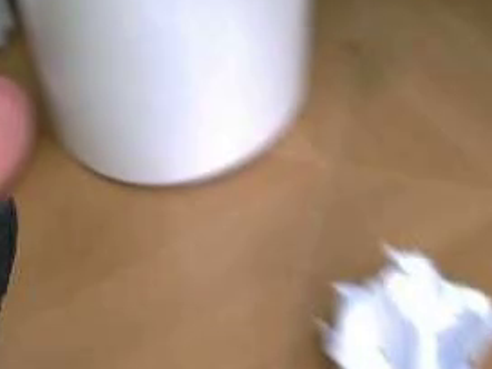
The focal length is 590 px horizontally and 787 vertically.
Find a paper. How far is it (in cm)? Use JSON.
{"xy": [413, 335], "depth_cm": 48.4}
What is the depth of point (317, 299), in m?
0.588
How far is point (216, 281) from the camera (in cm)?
61.7
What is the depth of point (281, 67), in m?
0.684
